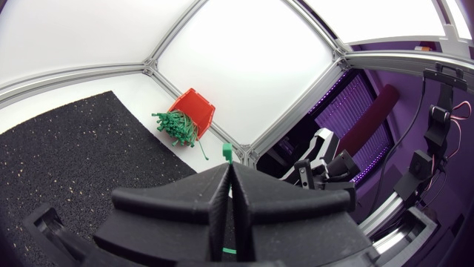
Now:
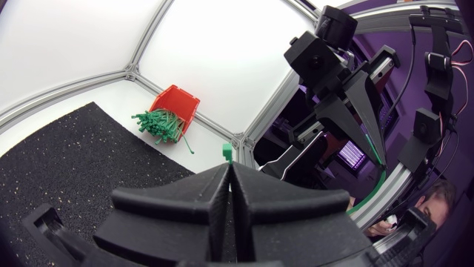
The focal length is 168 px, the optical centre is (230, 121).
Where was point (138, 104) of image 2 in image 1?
[153, 101]
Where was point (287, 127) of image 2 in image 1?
[287, 144]
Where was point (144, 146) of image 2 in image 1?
[159, 145]
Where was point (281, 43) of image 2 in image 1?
[300, 66]
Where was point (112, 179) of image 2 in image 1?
[127, 174]
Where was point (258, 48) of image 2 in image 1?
[278, 67]
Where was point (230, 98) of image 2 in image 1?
[243, 110]
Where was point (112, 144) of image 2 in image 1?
[128, 138]
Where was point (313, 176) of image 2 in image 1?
hidden
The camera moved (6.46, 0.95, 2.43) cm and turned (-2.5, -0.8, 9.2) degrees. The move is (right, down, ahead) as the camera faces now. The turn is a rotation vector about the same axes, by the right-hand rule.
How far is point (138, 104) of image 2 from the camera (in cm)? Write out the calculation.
Same point in image 1: (153, 101)
Lens distortion: too large to triangulate
Depth ≈ 63.4 cm
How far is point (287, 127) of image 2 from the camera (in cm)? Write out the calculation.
Same point in image 1: (287, 144)
Lens distortion: small
Without the rotation = (287, 144) rotated by (2.5, 0.8, -9.2) degrees = (292, 127)
Shift in x = 292 − 287 = 5 px, too small to triangulate
Depth ≈ 192.3 cm
